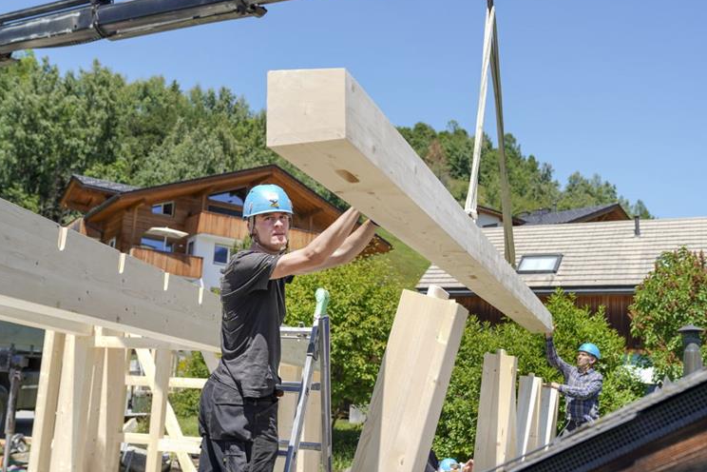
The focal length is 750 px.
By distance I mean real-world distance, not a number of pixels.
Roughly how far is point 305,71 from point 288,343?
3.82 meters

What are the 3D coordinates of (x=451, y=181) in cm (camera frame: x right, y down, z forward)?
(959, -533, 7315)

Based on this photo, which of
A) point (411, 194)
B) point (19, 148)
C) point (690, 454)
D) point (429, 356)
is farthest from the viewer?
point (19, 148)

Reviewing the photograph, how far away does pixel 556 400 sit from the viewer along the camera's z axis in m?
7.91

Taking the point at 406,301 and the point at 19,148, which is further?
the point at 19,148

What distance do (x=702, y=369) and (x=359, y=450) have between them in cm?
164

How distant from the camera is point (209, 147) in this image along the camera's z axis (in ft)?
163

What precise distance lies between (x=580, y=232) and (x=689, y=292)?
893 cm

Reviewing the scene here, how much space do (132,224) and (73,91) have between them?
18734mm

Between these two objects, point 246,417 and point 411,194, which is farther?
point 246,417

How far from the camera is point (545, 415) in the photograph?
7.69m

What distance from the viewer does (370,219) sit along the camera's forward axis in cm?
246

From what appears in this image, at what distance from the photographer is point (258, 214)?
2984 mm

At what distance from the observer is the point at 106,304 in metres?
3.90

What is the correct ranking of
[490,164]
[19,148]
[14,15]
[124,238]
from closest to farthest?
[14,15], [124,238], [19,148], [490,164]

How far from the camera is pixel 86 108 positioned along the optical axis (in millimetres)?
45366

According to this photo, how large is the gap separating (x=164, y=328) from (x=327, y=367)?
162 cm

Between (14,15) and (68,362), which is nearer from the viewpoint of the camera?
(68,362)

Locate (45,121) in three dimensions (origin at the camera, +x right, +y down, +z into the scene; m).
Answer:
(-17.30, -6.42, 42.24)

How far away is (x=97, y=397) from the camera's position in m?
7.25

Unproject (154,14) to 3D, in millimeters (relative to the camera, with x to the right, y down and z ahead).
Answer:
(-2127, -2360, 8041)

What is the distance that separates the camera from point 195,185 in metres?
31.6

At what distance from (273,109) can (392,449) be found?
1378 millimetres
